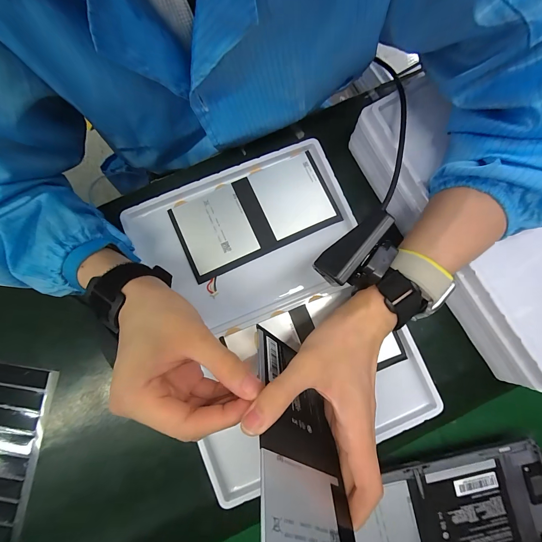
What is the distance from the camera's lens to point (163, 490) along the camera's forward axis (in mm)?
294

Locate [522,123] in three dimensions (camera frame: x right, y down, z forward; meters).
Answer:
(0.187, -0.110, 0.210)

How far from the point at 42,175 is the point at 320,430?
36.5 cm

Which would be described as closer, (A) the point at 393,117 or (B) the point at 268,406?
(B) the point at 268,406

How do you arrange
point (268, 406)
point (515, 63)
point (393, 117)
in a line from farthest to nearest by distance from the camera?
1. point (393, 117)
2. point (515, 63)
3. point (268, 406)

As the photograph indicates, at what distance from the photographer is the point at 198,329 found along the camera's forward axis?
204 mm

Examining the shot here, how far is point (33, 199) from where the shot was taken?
255 mm

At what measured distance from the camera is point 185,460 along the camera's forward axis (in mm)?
307

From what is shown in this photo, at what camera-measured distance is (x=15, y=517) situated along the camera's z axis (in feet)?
0.95

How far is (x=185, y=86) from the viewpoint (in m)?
0.25

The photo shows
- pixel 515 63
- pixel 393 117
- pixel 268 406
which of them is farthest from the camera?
pixel 393 117

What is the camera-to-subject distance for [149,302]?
20.7 centimetres

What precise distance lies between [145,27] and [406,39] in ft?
0.68

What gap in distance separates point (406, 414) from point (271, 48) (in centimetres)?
37.0

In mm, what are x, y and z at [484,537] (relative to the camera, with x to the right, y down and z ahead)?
(211, 264, 280)

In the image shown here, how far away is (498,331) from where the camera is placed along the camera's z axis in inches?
10.88

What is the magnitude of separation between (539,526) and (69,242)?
529 mm

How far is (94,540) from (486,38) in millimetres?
560

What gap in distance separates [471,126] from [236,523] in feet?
1.47

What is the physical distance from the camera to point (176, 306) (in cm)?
21.1

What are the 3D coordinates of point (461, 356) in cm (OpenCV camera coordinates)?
(22.0, 9.8, 32.6)

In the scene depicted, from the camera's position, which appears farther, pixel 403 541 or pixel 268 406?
pixel 403 541

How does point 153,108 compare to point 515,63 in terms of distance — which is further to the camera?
point 153,108
